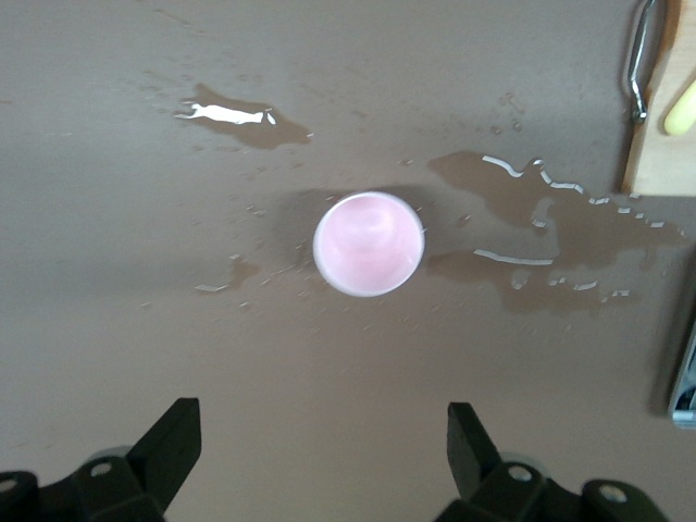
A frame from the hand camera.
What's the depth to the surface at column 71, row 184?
Roughly 36.9 centimetres from the viewpoint.
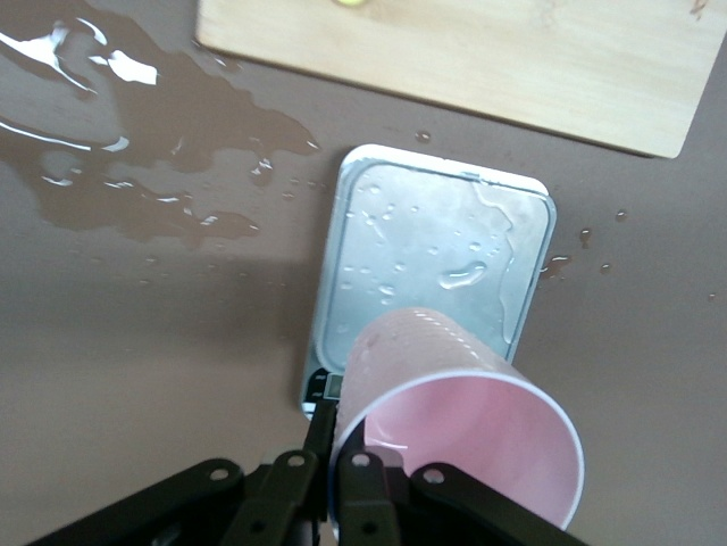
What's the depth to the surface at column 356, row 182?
Roughly 26.2 centimetres from the viewpoint.
